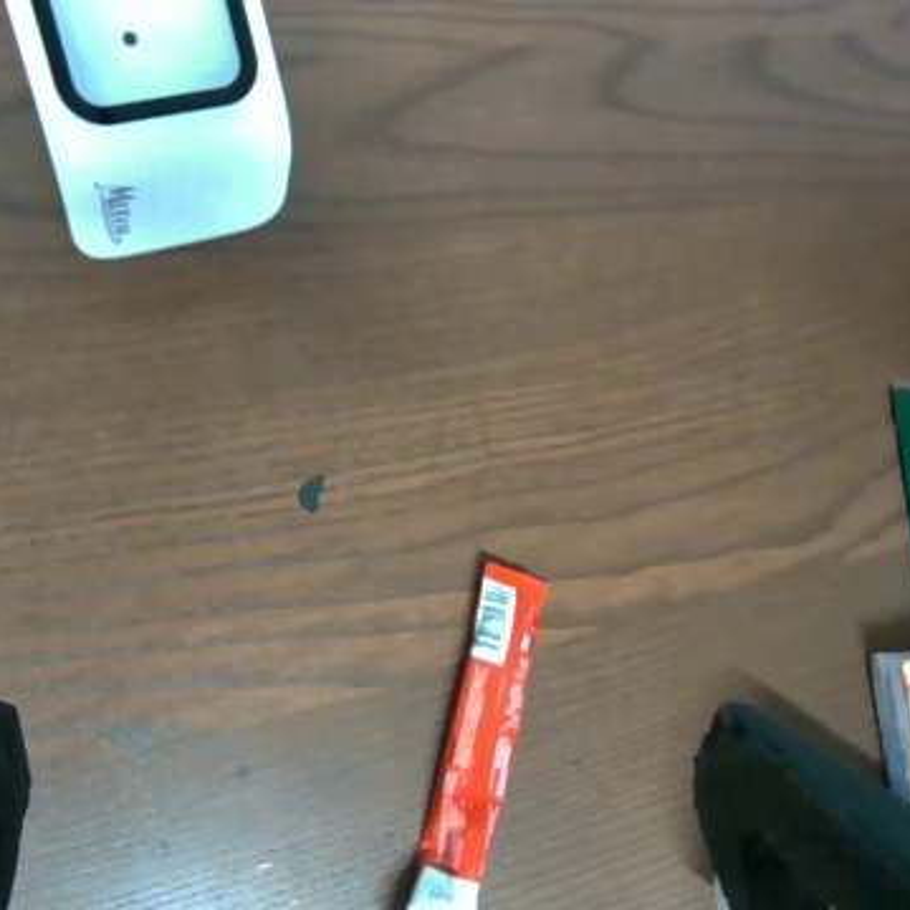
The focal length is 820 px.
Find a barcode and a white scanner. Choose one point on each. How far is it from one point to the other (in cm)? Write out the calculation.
Barcode: at (496, 597), depth ≈ 34.4 cm
White scanner: at (155, 74), depth ≈ 29.1 cm
Offset in the image plane ≈ 23.5 cm
Depth offset = 34.4 - 29.1 = 5.3 cm
Distance = √(offset in the image plane² + depth offset²) = √(23.5² + 5.3²) = 24.1 cm
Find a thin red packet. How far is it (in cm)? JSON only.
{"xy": [486, 724], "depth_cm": 33.2}
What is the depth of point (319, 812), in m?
0.320
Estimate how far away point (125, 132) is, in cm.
28.9
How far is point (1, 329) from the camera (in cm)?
32.7
